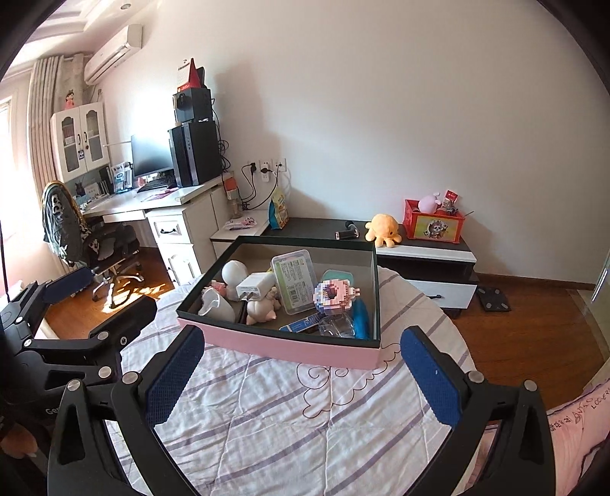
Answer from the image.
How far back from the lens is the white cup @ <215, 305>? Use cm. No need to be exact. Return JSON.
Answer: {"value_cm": 34}
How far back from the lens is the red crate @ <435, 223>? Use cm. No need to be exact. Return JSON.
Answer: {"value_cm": 111}
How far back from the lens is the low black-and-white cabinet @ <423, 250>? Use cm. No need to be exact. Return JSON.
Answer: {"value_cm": 109}
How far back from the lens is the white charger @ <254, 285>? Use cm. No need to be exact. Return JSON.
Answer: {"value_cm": 32}
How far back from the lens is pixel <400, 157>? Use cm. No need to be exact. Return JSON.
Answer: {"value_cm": 117}
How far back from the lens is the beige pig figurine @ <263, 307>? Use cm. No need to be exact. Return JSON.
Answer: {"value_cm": 33}
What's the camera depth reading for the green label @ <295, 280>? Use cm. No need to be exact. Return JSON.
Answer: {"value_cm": 34}
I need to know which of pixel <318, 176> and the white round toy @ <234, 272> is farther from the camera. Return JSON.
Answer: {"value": "pixel <318, 176>"}
